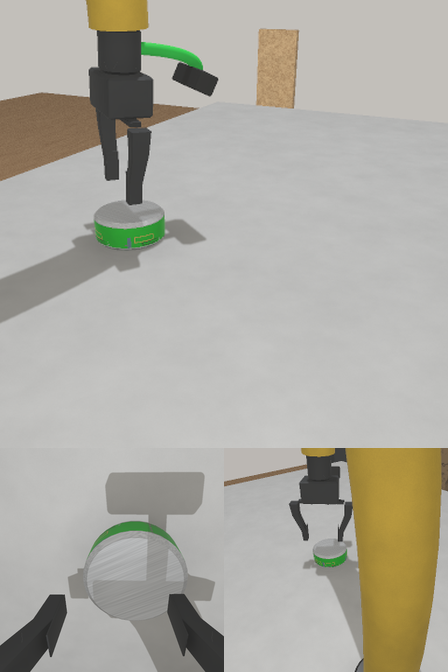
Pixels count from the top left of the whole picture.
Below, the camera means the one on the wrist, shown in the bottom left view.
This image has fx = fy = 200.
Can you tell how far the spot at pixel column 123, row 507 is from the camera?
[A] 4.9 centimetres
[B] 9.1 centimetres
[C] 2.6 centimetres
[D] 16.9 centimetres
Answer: D
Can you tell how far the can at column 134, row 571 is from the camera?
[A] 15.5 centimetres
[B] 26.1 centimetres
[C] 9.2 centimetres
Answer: A
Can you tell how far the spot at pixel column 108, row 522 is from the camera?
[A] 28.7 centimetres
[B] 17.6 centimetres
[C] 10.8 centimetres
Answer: B
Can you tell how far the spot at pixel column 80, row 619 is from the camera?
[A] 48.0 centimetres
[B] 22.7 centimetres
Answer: B
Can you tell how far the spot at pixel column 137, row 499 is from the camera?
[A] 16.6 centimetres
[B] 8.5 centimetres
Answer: A
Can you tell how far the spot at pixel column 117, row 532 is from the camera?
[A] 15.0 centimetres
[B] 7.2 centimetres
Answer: A
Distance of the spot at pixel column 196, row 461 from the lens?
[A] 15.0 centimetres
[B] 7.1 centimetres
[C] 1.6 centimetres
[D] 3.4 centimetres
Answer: A
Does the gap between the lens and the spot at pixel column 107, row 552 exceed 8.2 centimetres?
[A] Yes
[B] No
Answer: A
